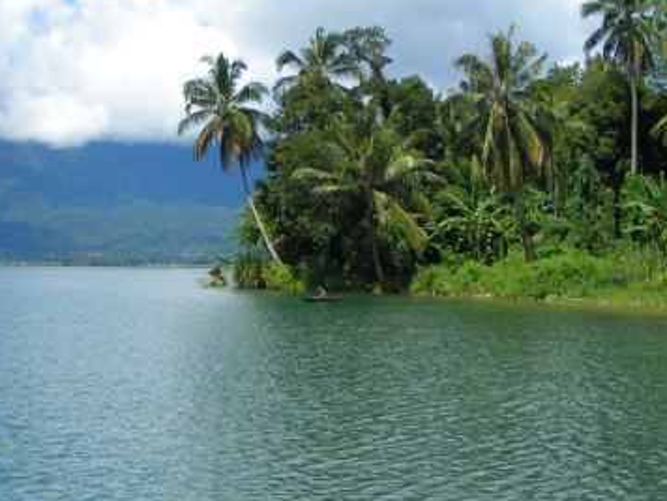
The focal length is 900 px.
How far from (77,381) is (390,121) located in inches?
1678

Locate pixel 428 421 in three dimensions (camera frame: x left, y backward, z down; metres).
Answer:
(-2.12, -20.67, 3.84)

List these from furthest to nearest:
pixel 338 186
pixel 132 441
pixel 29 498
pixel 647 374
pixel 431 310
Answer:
pixel 338 186, pixel 431 310, pixel 647 374, pixel 132 441, pixel 29 498

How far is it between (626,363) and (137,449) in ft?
57.0

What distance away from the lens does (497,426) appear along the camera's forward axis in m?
20.3

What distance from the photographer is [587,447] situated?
18.6m

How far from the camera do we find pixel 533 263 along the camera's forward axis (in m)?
57.7

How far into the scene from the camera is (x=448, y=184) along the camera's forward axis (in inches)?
2655

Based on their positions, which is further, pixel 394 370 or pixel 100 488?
pixel 394 370

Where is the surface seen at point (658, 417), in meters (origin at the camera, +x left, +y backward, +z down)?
(-7.43, -21.34, 3.81)

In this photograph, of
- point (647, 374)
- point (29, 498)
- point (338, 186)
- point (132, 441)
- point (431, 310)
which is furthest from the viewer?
point (338, 186)

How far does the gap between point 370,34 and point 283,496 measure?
61.9 metres

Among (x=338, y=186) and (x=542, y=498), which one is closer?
(x=542, y=498)

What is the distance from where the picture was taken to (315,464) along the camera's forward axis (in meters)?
16.9

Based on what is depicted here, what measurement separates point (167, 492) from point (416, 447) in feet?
17.7

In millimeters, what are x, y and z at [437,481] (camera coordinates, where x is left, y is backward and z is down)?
(-1787, -15886, 3982)

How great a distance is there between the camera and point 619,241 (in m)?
57.1

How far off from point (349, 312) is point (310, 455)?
105 feet

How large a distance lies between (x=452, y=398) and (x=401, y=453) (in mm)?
5937

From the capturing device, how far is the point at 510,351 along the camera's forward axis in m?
32.5

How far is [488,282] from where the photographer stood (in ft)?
196

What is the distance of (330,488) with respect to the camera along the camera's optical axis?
15352 millimetres
